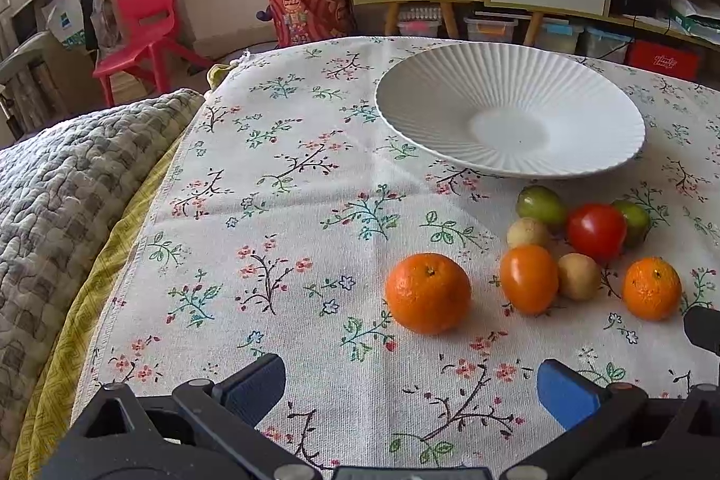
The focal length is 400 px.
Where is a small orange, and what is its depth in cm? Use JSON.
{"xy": [428, 288], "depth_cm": 18.3}
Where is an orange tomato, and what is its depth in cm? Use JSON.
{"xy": [528, 269], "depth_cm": 19.8}
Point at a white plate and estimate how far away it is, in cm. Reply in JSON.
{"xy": [501, 109], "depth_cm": 32.1}
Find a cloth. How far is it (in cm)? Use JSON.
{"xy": [289, 202], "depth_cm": 26.3}
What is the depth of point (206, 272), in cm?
23.1
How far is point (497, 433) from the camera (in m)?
0.166
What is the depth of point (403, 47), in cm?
40.9
